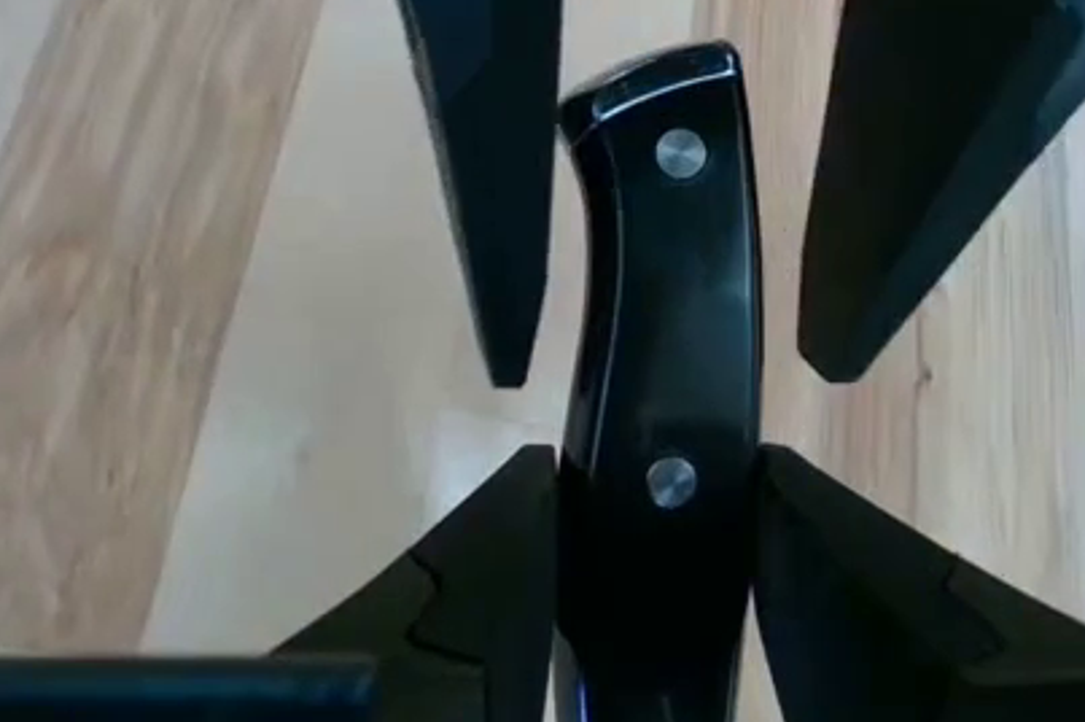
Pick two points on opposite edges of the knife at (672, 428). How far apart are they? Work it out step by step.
Real span ~ 2.1 cm
Edges: (567, 427), (758, 429)
Span in pixels = sqrt((758 - 567)**2 + (429 - 427)**2) = 191 px
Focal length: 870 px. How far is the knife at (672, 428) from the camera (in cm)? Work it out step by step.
Distance = focal length * real span / span in pixels = 870 * 2.1 / 191 = 9.6 cm
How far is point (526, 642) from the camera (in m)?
0.08
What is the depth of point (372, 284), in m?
0.17
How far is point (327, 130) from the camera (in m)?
0.18
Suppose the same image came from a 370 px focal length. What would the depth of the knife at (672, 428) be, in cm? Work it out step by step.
Distance = focal length * real span / span in pixels = 370 * 2.1 / 191 = 4.1 cm
